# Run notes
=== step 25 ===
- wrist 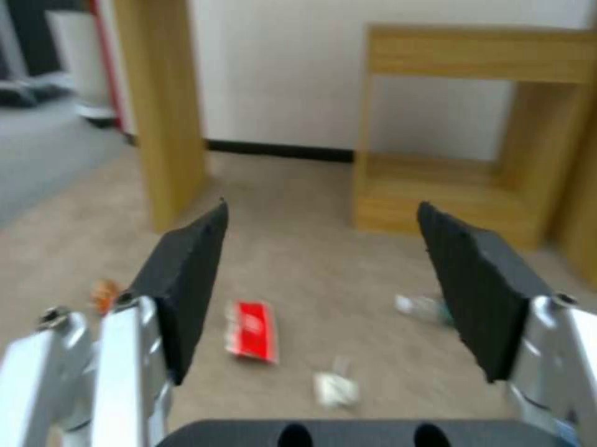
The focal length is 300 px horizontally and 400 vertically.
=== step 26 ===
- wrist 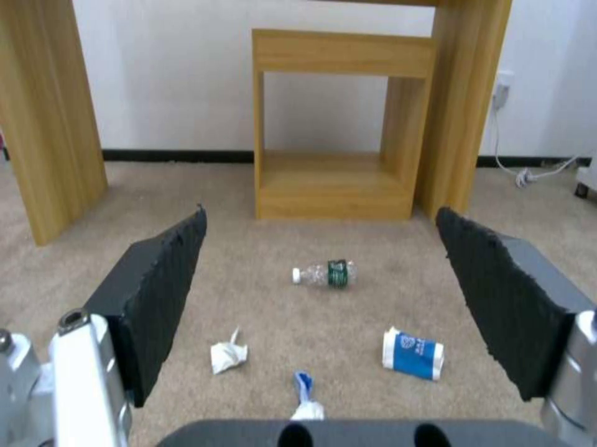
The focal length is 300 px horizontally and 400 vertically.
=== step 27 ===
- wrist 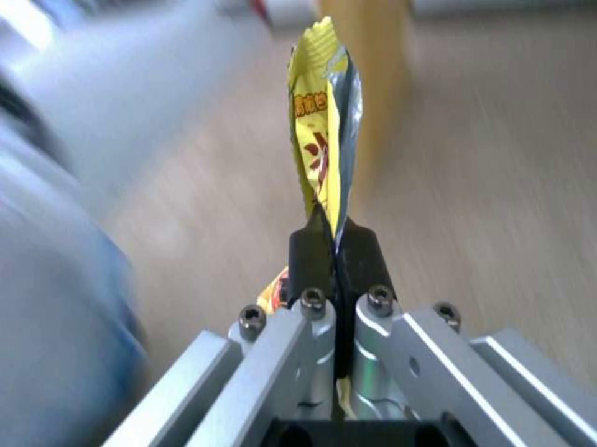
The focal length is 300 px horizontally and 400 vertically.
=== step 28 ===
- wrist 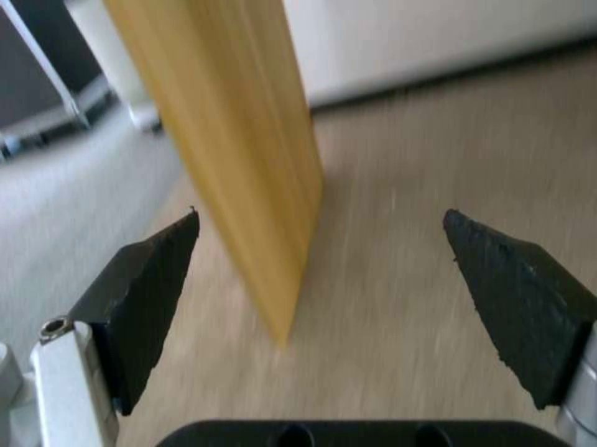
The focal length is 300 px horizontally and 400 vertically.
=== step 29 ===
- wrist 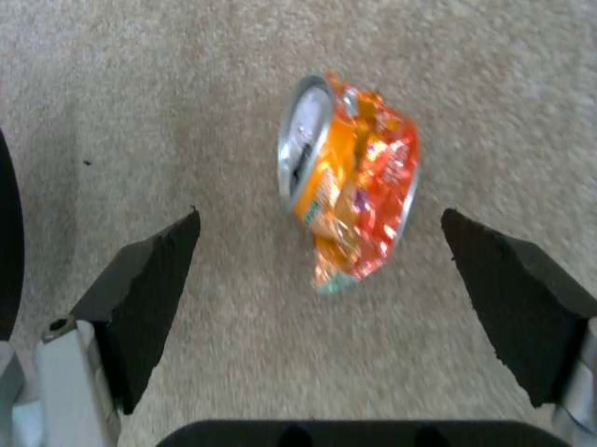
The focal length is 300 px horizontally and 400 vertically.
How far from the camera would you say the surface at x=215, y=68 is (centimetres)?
Around 19.0 cm
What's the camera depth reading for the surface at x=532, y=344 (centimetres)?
Around 8.1 cm
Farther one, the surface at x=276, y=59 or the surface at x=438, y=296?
The surface at x=276, y=59
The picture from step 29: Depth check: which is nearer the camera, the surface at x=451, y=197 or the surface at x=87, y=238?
The surface at x=451, y=197
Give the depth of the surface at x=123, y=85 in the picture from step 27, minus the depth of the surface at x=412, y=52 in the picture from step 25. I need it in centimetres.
37.8 cm
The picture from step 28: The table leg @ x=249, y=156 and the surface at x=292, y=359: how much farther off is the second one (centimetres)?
Around 7.4 cm
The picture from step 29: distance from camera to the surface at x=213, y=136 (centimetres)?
Around 18.8 cm
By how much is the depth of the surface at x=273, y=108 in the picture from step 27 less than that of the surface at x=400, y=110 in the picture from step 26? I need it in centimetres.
36.8 cm
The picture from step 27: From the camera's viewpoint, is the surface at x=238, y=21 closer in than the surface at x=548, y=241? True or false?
False
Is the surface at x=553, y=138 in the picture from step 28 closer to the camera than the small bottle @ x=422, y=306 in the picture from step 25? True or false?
True
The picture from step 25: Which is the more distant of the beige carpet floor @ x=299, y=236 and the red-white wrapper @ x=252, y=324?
The beige carpet floor
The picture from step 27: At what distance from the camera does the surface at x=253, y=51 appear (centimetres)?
Around 104.1 cm
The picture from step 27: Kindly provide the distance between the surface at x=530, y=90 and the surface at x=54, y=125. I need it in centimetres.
Around 152.7 cm
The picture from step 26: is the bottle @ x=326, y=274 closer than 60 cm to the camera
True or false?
False
